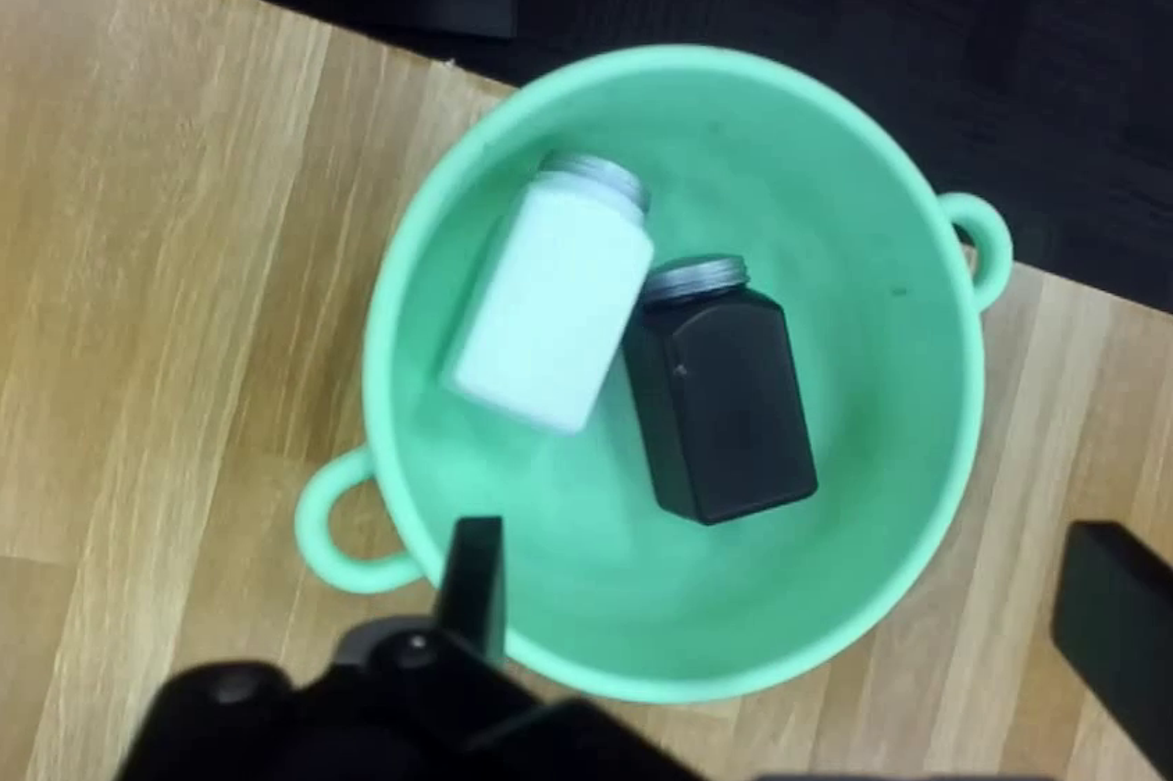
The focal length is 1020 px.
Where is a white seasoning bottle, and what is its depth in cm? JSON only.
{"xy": [576, 250], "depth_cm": 25.1}
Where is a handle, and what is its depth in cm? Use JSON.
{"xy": [970, 213], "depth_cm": 27.2}
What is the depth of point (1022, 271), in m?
0.331
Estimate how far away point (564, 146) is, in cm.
26.8
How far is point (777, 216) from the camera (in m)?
0.293
